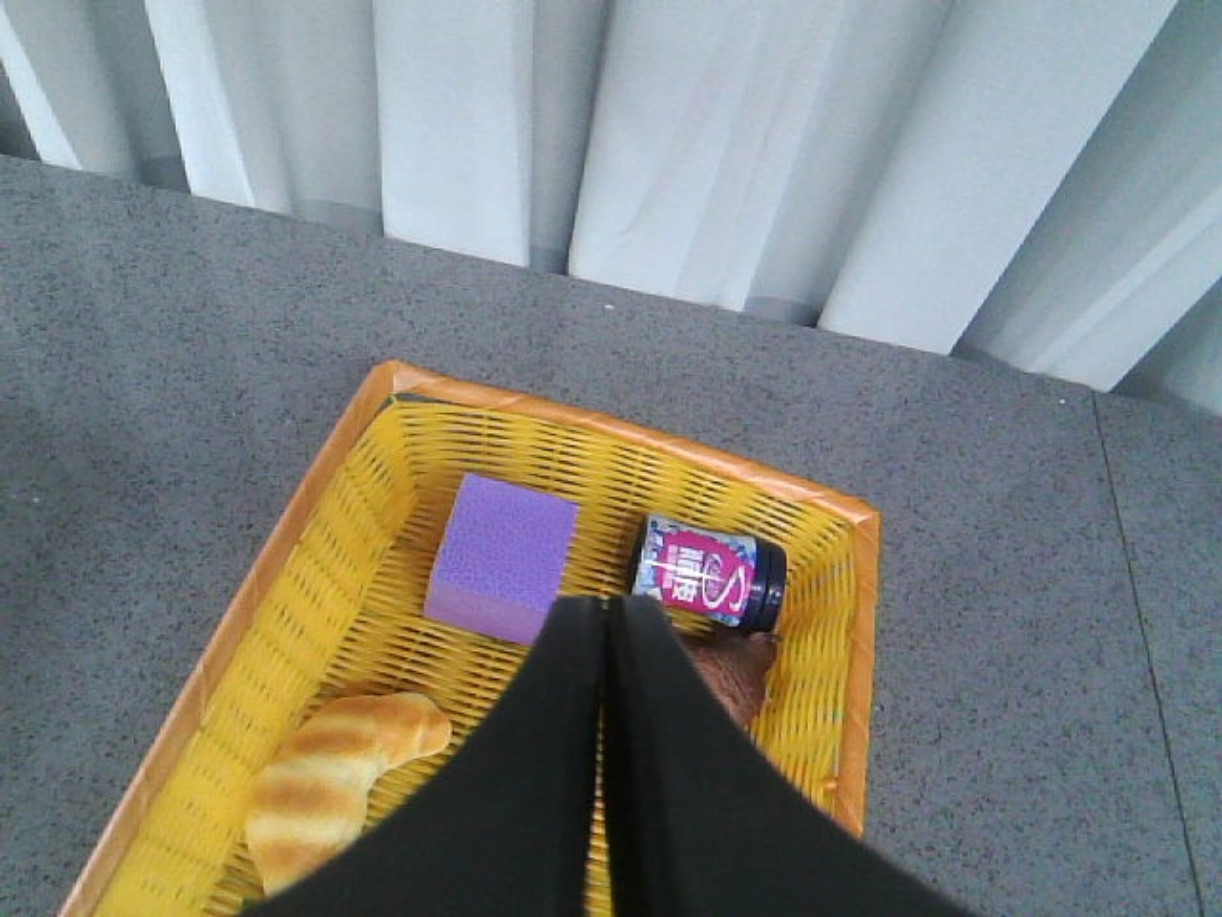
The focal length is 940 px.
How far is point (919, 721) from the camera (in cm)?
51.2
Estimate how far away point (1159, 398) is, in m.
0.69
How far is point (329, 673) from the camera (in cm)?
46.4
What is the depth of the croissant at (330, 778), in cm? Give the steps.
Actual size ≈ 4.7 cm
Edges: (289, 738), (365, 812)
Size in the image = √((365 - 289)² + (812 - 738)²) = 106 px
Depth = focal length × actual size / size in the image = 940 × 4.7 / 106 = 41.7 cm
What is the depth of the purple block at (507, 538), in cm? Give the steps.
Actual size ≈ 7.4 cm
Edges: (481, 631), (522, 487)
Size in the image = √((522 - 481)² + (631 - 487)²) = 150 px
Depth = focal length × actual size / size in the image = 940 × 7.4 / 150 = 46.4 cm
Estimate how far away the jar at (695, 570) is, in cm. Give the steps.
Actual size ≈ 8.0 cm
Edges: (635, 557), (784, 590)
Size in the image = √((784 - 635)² + (590 - 557)²) = 153 px
Depth = focal length × actual size / size in the image = 940 × 8.0 / 153 = 49.2 cm
